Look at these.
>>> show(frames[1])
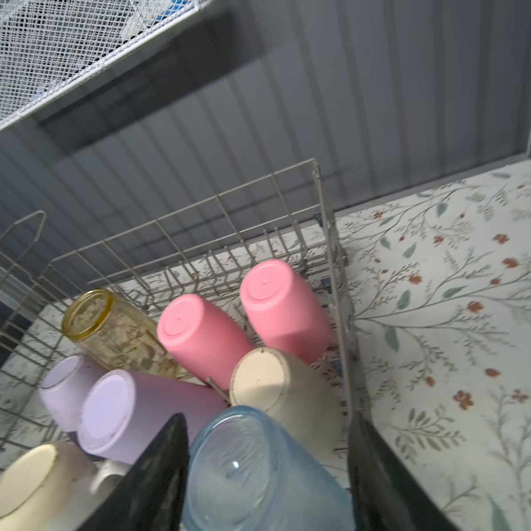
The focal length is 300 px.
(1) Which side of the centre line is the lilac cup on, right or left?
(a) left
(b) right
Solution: a
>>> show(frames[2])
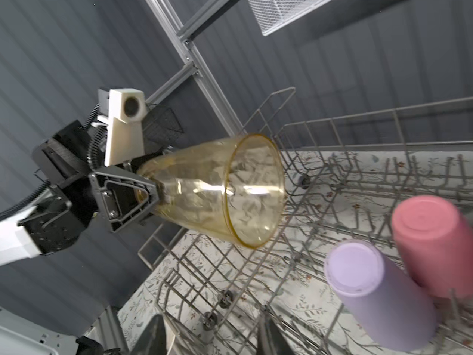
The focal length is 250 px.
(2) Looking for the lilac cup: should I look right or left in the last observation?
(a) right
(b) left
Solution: a
